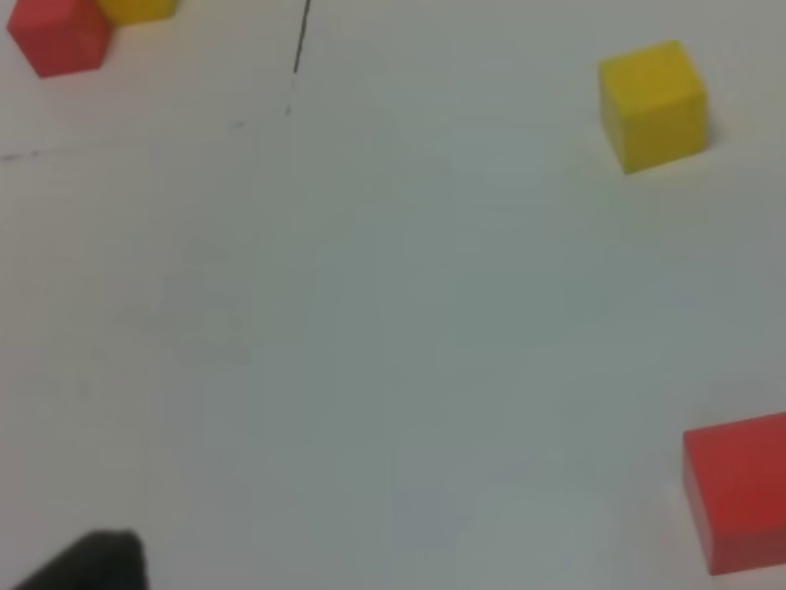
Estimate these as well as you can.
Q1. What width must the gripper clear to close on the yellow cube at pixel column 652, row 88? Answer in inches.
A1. 1.9 inches

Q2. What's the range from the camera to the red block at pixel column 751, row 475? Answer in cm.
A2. 31.1 centimeters

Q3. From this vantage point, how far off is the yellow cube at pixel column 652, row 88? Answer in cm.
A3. 41.7 centimeters

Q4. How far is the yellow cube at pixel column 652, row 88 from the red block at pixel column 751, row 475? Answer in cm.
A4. 18.3 centimeters

